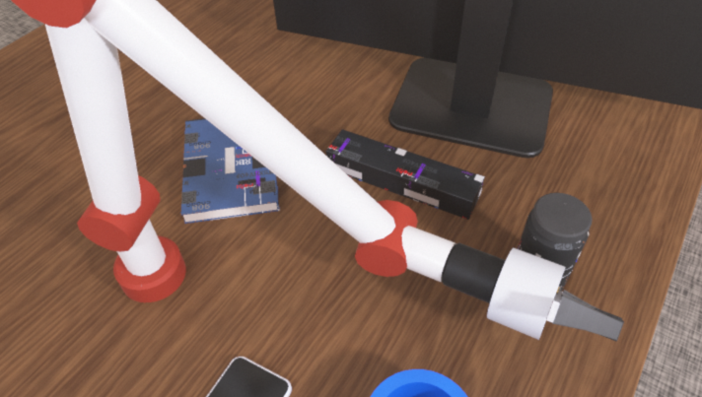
In camera coordinates, point (x=413, y=68) has a depth of 0.889 meters.
The camera's distance to point (x=383, y=385) comes out to 0.531 meters.
Subtracting the depth of the jar @ (x=557, y=231) from that of the book @ (x=222, y=177) gives 0.193 meters.
The direct distance between point (x=60, y=6) and the book @ (x=222, y=177) works out to 0.401 meters.
The depth of the box @ (x=406, y=173) exceeds that of point (x=127, y=22) by 0.339 meters.
In the comparison between point (x=425, y=100) and the monitor @ (x=532, y=28), the closer to the camera is the monitor @ (x=532, y=28).
